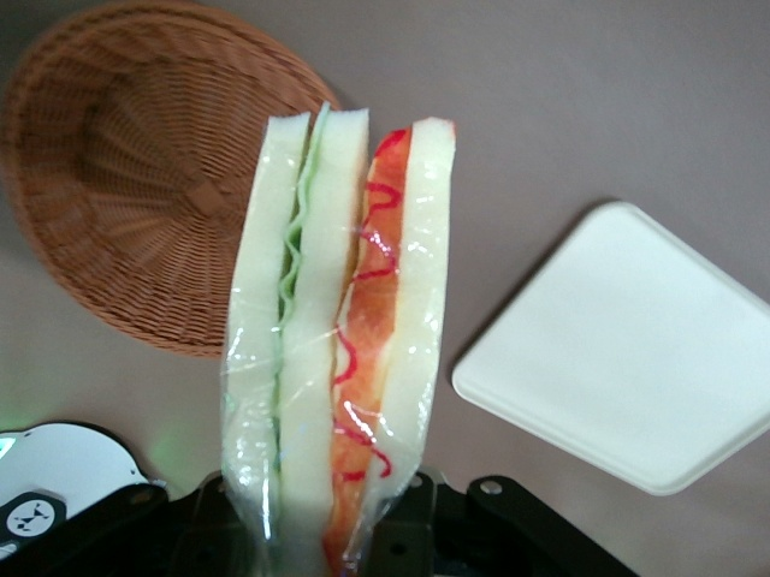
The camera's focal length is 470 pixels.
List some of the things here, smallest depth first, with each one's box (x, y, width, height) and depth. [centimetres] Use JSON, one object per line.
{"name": "brown wicker basket", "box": [1, 0, 336, 357], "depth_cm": 38.4}
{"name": "white rectangular tray", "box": [452, 202, 318, 293], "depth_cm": 51.4}

